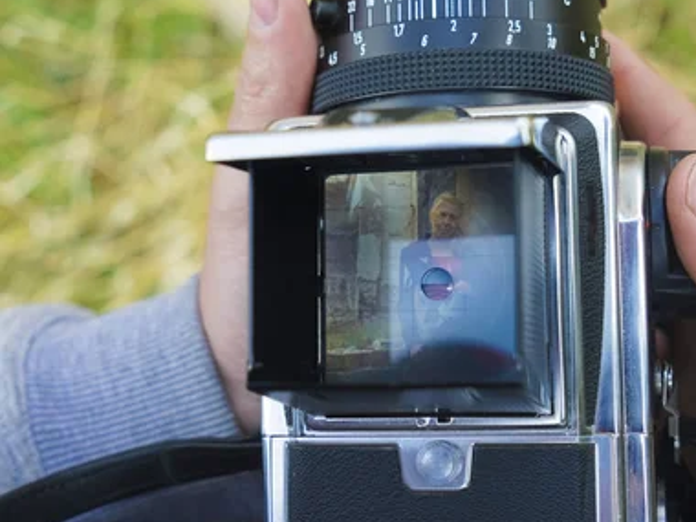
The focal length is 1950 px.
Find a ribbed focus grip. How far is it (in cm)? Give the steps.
Position in the image: (464, 76)
Edge pixels: (317, 79), (610, 76)
Span in the image = √((610 − 317)² + (79 − 76)²) = 293 px
Physical span ≈ 7.5 cm
Depth = focal length × physical span ÷ span in the image = 1950 × 7.5 ÷ 293 = 49.9 cm
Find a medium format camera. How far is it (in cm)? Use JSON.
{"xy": [466, 288], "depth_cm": 46.4}
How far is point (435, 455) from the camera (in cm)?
48.7
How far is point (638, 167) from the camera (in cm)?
49.7
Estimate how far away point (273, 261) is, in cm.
46.5
